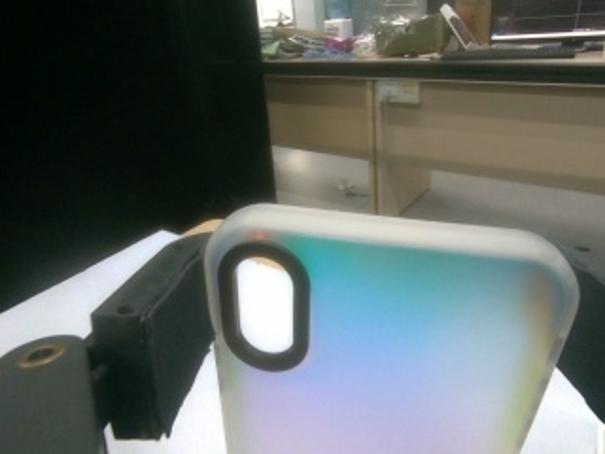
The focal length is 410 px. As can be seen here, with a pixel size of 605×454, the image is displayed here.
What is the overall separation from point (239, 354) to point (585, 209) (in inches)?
89.55

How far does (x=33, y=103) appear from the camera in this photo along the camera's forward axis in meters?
1.059

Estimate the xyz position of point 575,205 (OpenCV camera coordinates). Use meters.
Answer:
(1.357, -0.109, 1.932)

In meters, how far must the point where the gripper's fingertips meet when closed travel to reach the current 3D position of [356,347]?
0.036

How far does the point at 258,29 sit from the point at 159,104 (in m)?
0.410

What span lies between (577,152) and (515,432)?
5.021ft

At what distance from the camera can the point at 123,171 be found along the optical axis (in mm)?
1316

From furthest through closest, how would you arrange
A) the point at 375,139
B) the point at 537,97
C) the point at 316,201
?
the point at 316,201, the point at 375,139, the point at 537,97

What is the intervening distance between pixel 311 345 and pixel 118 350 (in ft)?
0.112

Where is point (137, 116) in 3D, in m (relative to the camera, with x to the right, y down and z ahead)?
(-0.518, -0.349, 1.336)

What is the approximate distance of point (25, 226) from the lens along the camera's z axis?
108.7 centimetres

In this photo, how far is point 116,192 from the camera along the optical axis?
130.4 cm

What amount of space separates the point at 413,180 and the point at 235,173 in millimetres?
929

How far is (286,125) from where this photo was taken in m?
1.993

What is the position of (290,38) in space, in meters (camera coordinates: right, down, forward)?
(-0.055, -0.885, 1.937)

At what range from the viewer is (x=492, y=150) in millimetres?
1469

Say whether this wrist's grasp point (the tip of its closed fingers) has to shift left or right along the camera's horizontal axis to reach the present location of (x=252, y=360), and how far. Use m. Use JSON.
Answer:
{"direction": "left", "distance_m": 0.028}

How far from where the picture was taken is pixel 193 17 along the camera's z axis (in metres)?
1.345

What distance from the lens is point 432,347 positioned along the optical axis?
77mm

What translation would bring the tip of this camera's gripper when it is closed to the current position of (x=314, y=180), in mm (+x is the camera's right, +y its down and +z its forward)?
(61, -286, 2367)

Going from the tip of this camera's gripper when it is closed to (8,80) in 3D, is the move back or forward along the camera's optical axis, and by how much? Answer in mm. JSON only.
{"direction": "forward", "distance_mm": 895}

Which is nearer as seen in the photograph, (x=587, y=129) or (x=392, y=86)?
(x=587, y=129)

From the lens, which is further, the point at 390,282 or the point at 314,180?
the point at 314,180

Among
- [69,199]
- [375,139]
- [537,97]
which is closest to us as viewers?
[69,199]

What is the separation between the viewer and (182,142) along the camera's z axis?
1.500 m

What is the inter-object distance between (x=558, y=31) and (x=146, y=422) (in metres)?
1.877

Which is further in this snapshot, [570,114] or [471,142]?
[471,142]
